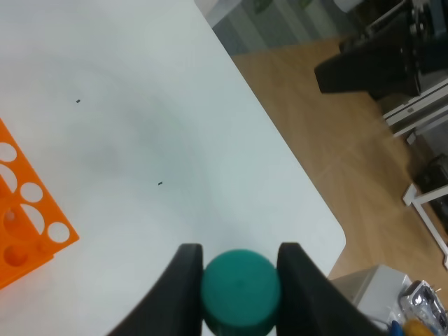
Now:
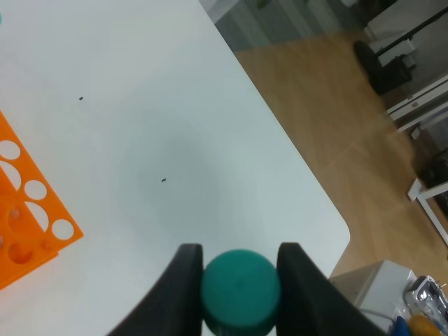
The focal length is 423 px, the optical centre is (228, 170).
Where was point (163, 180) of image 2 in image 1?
[159, 183]
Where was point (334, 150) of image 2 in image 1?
[331, 154]
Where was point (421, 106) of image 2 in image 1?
[417, 112]
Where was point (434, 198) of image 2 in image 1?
[429, 203]
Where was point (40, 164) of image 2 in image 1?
[37, 167]
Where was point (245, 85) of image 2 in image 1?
[242, 89]
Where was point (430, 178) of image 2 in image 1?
[425, 183]
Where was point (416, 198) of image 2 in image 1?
[412, 203]
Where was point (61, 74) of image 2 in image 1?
[59, 77]
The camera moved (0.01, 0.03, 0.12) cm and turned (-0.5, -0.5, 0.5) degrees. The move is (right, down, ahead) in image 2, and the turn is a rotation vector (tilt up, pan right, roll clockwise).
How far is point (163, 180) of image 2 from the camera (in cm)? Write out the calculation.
Match in image 1: (159, 183)
Lens distortion: small
With the camera's turn undone = (159, 183) rotated by (0.5, 0.5, -0.5) degrees = (163, 180)
Shift in x = 163 - 163 = 0 px, too small to triangulate
Depth ≈ 48.5 cm
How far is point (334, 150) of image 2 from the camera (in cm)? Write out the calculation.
Match in image 1: (331, 154)
Lens distortion: small
With the camera's turn undone = (331, 154) rotated by (0.5, 0.5, -0.5) degrees = (335, 149)
Shift in x = 335 - 334 = 1 px, too small to triangulate
Depth ≈ 320.6 cm
